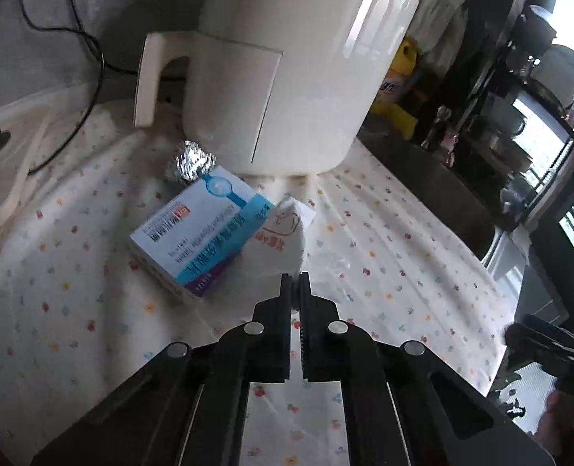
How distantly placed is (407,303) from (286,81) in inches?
8.88

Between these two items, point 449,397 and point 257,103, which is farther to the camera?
point 257,103

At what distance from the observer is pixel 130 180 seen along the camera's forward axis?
0.20 m

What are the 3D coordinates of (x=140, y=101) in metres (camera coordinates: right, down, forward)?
(-0.157, -0.138, 0.201)

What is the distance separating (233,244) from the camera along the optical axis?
168 mm

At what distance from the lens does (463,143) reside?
0.50 metres

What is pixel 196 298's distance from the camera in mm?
139

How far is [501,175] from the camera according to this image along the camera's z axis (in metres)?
0.43

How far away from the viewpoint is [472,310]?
21.8cm

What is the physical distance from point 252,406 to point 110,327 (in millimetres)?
103

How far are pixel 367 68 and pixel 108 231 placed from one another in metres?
0.27

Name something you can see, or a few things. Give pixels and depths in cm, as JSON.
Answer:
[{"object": "white appliance", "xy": [293, 66], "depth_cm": 16.2}, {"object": "crumpled paper", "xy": [281, 234], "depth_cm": 14.3}, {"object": "foil ball", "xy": [190, 162], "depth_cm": 18.9}, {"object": "blue-and-white box", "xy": [201, 234], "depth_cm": 16.1}]

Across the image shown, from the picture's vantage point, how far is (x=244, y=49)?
5.78 inches

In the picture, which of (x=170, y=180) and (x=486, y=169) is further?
(x=486, y=169)

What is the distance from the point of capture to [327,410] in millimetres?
132

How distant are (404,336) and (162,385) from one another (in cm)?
19.5

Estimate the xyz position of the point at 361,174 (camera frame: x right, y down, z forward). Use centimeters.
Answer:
(10.1, -7.8, 31.6)

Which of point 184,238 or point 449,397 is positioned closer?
point 449,397
